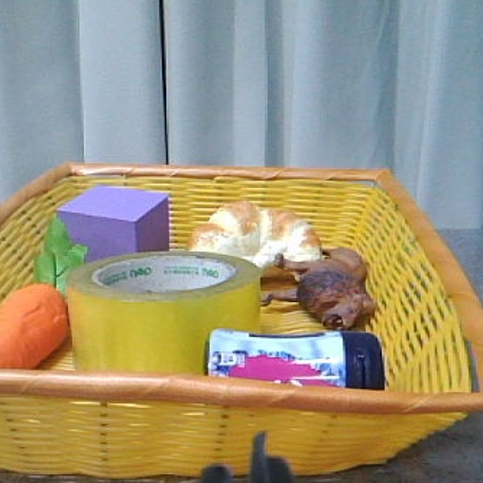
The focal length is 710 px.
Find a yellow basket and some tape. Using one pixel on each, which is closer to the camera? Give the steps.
Yellow basket: pixel (138, 418), depth ≈ 26.7 cm
Tape: pixel (162, 310), depth ≈ 35.9 cm
Comparison: 26.7 < 35.9
Answer: yellow basket
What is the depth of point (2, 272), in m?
0.471
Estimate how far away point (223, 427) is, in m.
0.271
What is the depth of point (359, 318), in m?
0.452
